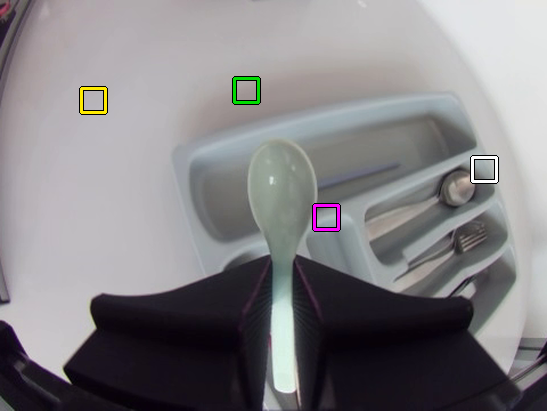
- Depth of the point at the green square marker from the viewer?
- About 252 mm
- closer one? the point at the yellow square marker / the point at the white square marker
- The point at the yellow square marker
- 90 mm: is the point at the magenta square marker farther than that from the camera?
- Yes
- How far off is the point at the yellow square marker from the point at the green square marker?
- About 169 mm
